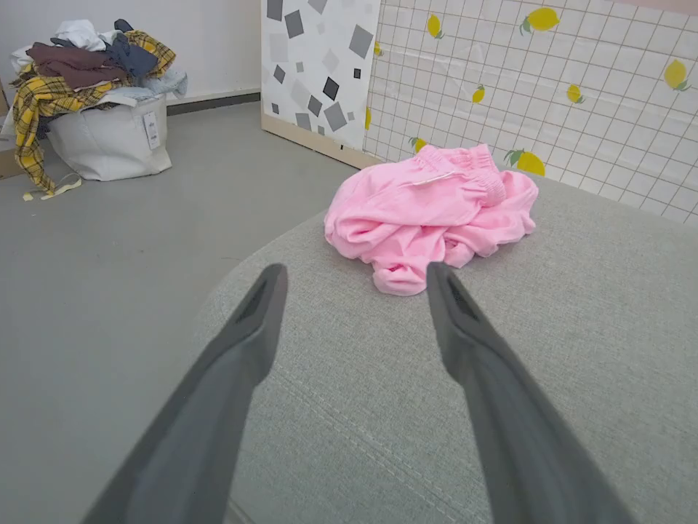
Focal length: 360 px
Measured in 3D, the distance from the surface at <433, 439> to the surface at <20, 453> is 635 mm.
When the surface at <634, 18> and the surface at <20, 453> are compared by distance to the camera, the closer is the surface at <20, 453>.
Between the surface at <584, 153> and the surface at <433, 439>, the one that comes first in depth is the surface at <433, 439>.
